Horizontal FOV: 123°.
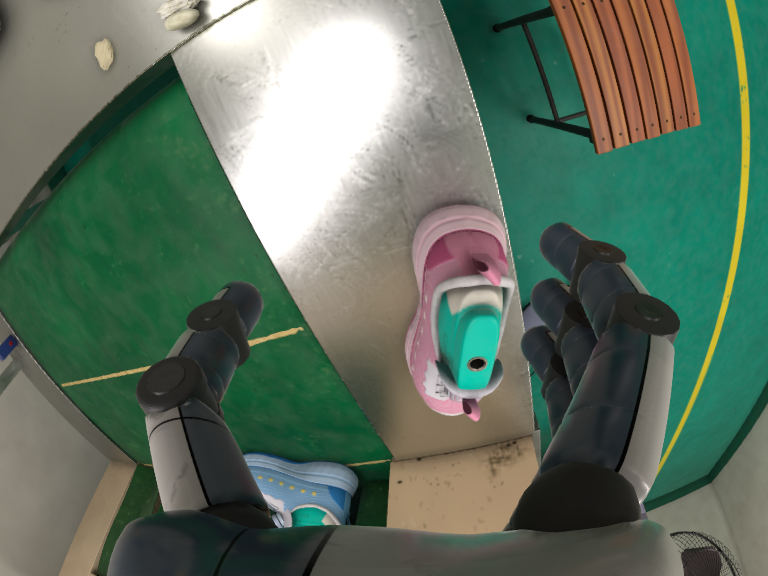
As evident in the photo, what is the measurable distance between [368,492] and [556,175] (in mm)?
1054

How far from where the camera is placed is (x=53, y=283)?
399 mm

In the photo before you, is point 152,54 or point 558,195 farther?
point 558,195

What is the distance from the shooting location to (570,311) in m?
0.11

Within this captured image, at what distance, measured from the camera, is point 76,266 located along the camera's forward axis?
37.7 centimetres

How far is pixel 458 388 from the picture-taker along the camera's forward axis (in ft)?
0.82

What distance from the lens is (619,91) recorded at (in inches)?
19.95

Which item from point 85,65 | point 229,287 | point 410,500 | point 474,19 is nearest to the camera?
point 229,287

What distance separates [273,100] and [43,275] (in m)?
0.50

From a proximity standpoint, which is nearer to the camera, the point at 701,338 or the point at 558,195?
the point at 558,195

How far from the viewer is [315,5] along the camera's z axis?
216 mm

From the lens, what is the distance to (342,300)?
0.37 meters

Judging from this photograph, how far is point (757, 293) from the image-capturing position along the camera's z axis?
1.19m

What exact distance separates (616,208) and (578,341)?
4.204ft

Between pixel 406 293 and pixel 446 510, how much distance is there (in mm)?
332

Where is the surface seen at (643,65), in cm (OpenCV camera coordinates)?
(49.9, -42.8, 46.2)

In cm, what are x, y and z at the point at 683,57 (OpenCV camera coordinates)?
(60.6, -46.6, 42.9)

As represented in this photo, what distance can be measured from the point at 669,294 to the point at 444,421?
143.5cm

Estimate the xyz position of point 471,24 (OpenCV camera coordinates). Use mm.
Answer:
(250, -753, 805)

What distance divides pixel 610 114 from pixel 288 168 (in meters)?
0.61

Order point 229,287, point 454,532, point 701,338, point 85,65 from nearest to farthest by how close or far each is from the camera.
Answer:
point 229,287
point 85,65
point 454,532
point 701,338

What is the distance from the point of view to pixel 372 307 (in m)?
0.37

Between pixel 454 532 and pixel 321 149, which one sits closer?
pixel 321 149
